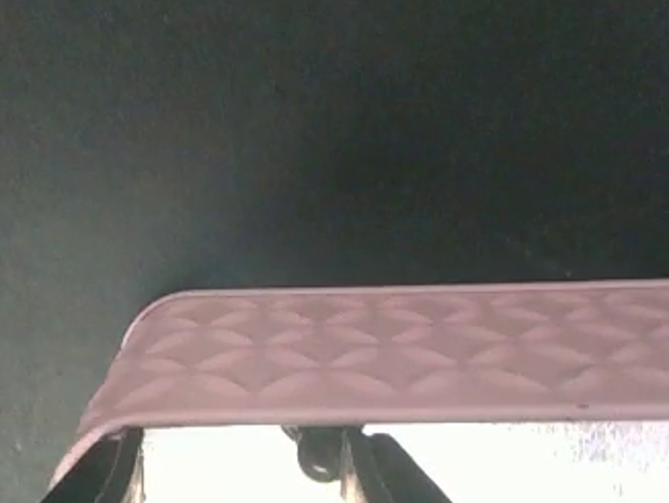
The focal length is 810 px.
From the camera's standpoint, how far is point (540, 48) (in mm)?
132

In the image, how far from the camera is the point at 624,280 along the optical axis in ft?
0.47

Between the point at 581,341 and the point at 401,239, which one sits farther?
the point at 401,239

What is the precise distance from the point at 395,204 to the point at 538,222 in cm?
2.4

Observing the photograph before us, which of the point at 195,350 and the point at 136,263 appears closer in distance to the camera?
the point at 195,350

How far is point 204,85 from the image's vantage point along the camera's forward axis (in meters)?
0.13

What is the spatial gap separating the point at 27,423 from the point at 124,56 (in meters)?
0.07

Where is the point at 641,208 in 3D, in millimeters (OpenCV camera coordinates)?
(50, -7, 140)

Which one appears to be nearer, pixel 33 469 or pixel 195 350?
pixel 195 350

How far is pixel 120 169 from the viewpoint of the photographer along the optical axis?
13.3cm

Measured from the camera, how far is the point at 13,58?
0.13 m

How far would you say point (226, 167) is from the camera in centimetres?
13.4

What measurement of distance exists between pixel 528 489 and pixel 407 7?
0.09 m

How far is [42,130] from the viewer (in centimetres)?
13.0

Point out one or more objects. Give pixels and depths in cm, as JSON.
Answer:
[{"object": "pink tin", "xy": [495, 350], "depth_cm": 10.7}]

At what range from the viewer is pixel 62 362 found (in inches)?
5.51

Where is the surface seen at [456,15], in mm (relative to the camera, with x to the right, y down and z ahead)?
(19, -38, 130)

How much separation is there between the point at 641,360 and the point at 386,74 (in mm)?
58
